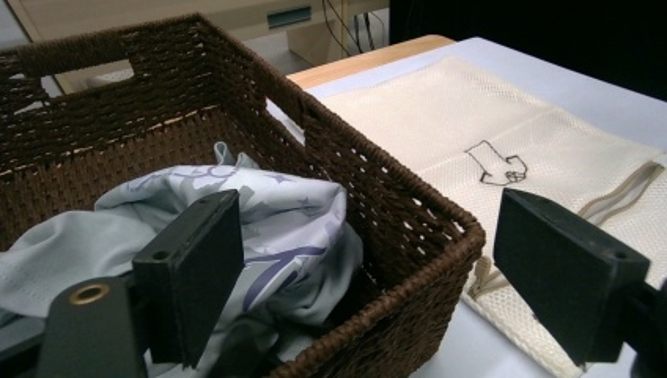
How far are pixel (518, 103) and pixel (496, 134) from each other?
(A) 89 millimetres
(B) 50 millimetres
A
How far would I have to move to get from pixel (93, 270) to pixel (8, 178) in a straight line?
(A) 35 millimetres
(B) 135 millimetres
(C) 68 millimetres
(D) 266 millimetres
D
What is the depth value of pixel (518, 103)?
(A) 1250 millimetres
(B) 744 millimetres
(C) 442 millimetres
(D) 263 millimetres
C
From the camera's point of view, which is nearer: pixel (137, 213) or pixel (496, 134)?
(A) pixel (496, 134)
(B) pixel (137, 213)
B
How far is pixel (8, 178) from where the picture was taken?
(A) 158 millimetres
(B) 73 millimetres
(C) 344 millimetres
C
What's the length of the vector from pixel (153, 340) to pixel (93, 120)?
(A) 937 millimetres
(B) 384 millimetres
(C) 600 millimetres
B
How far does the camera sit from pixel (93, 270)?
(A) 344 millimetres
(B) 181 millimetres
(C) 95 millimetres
B
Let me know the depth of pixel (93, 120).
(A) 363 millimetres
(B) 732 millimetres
A
